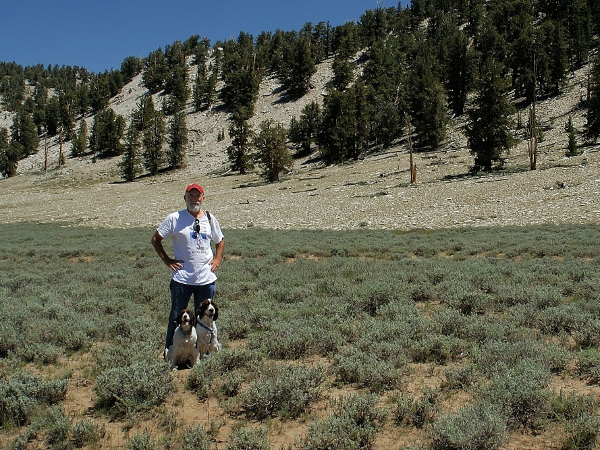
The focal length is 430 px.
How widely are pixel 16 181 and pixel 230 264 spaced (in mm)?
83845

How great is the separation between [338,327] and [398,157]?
4936 centimetres

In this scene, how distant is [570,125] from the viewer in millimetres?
38474

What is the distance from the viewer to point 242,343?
22.6ft

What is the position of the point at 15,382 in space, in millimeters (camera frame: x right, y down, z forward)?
(-3138, 1737, 4791)

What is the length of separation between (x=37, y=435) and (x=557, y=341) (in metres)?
6.50

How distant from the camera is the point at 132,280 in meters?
11.3

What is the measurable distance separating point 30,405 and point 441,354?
16.0 feet

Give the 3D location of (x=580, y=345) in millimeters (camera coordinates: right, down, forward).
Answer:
(3869, 1665, 5847)

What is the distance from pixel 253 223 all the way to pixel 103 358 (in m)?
22.9

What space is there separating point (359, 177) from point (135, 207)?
22202 mm

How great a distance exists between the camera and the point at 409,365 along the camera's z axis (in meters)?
5.61

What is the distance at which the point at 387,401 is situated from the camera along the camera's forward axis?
4.66m

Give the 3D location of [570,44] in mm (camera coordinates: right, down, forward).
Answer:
(47520, -31644, 74536)

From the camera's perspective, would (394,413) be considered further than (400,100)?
No

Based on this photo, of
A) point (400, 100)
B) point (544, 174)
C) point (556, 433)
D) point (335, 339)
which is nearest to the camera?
point (556, 433)

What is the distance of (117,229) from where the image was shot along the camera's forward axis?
2836cm

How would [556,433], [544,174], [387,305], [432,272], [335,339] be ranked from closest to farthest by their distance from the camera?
[556,433], [335,339], [387,305], [432,272], [544,174]

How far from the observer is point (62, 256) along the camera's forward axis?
16859 mm

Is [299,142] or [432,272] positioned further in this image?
[299,142]

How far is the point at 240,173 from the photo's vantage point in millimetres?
62996

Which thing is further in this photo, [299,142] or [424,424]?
[299,142]

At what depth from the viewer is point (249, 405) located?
4556 mm
